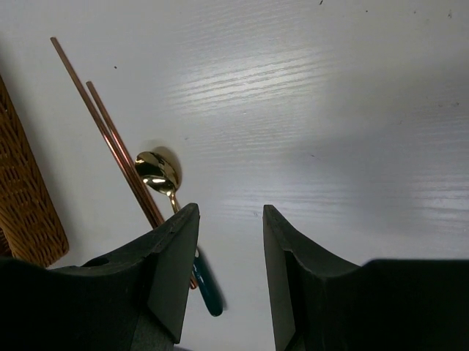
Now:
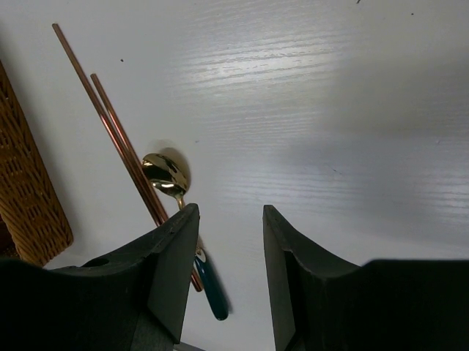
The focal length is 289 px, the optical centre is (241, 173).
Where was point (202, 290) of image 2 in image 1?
[197, 287]
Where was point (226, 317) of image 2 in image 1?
[220, 313]
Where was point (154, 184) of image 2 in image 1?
[146, 180]
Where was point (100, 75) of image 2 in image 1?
[95, 82]
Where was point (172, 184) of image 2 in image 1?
[163, 180]
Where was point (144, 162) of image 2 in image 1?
[137, 160]
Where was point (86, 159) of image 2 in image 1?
[82, 164]
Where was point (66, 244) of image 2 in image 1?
[61, 252]
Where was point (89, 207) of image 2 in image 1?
[84, 212]
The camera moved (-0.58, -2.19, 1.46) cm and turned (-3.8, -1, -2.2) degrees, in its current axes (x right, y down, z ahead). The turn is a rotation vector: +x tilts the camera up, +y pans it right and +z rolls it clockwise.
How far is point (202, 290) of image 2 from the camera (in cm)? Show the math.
In image 1: (197, 287)
Lens distortion: small
Corrected for the turn = (197, 287) rotated by (3.8, 1, 2.2) degrees = (199, 264)
Disparity in y = 264 - 290 = -26 px
Pixels from centre = 264 - 173 = 91 px
Depth = (focal length * move down - pixels from centre * move ahead) / disparity = (289 * (-2.19) - 91 * 1.46) / (-26) = (-632.91 - 132.86) / (-26) = -765.77 / (-26) = 29.5 cm
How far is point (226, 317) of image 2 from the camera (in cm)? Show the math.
In image 1: (220, 313)
Lens distortion: small
Corrected for the turn = (220, 313) rotated by (3.8, 1, 2.2) degrees = (221, 289)
Disparity in y = 289 - 317 = -28 px
Pixels from centre = 289 - 173 = 116 px
Depth = (focal length * move down - pixels from centre * move ahead) / disparity = (289 * (-2.19) - 116 * 1.46) / (-28) = (-632.91 - 169.36) / (-28) = -802.27 / (-28) = 28.7 cm
